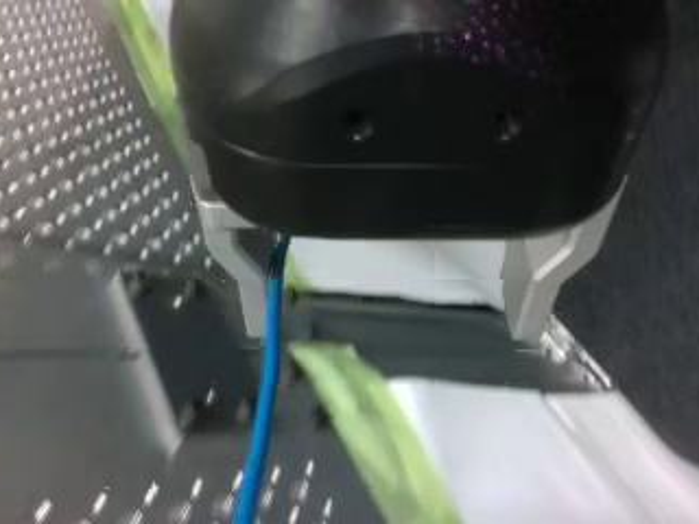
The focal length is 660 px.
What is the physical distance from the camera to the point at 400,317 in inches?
18.81

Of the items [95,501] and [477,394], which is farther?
[477,394]

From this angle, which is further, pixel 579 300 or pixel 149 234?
pixel 579 300

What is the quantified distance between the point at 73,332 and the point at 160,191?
0.147m

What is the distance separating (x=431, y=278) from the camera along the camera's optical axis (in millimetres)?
553

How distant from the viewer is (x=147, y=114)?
48.6 cm

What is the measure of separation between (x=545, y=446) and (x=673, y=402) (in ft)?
0.608

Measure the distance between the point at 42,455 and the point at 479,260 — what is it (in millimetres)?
491

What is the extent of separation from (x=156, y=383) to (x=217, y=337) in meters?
0.052

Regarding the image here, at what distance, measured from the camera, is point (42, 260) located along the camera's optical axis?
0.314m

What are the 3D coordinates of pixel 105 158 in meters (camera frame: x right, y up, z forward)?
(-0.150, 0.064, 0.412)

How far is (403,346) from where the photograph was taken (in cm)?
45.0

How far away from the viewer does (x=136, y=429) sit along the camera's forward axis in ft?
0.885

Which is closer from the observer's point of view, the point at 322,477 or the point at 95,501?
the point at 95,501

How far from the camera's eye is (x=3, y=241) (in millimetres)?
310

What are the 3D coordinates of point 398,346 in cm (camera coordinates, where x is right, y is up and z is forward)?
(3.3, -5.7, 44.6)

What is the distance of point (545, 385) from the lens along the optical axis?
525 millimetres

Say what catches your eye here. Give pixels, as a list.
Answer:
- blue cable (267, 361)
